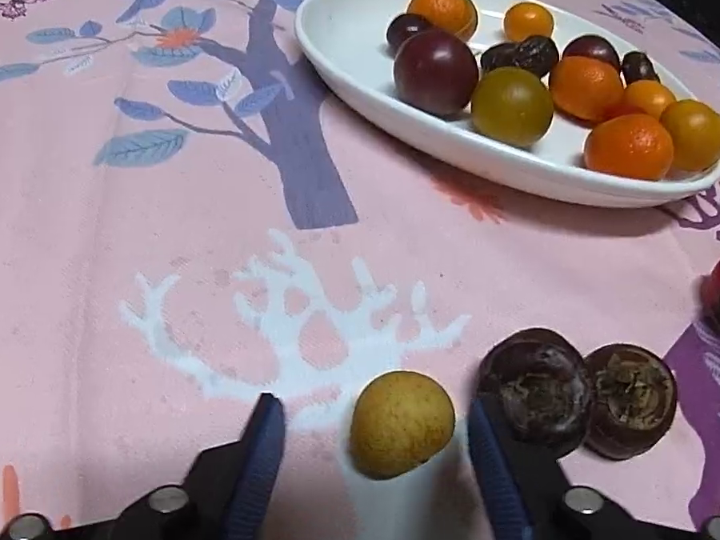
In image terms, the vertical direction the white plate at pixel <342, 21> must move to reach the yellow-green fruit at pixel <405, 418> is down.
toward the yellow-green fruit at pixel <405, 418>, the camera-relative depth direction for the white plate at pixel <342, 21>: closer
